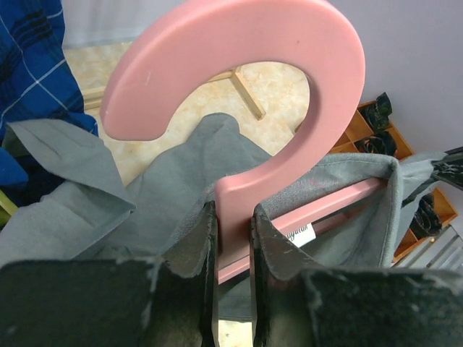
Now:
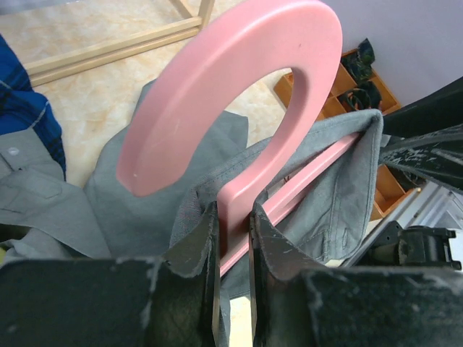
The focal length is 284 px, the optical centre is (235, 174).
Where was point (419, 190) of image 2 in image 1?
[432, 240]
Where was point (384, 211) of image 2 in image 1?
[396, 256]
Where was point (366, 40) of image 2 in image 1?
[384, 93]
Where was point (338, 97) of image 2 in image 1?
[355, 142]
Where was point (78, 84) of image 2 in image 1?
hidden
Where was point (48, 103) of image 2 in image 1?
[96, 124]
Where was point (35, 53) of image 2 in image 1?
[90, 82]
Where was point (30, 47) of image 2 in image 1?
[87, 76]
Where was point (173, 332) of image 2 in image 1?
on the gripper
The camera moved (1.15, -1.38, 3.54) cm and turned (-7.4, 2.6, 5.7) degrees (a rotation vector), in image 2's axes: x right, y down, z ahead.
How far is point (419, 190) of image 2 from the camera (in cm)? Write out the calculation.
Match in image 1: (432, 240)
Lens distortion: small
With the camera's turn undone = (432, 240) rotated by (7.4, -2.6, -5.7) degrees = (414, 183)
Disparity in y = 183 - 190 = -7 px, too small to triangulate
Depth by eye ≈ 66.0 cm
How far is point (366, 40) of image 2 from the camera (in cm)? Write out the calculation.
Match in image 1: (384, 93)
Lens distortion: small
With the camera's turn undone = (384, 93) rotated by (7.4, -2.6, -5.7) degrees = (364, 39)
Disparity in x = 364 - 366 = -2 px, too small to triangulate
Depth by eye ≈ 65.8 cm
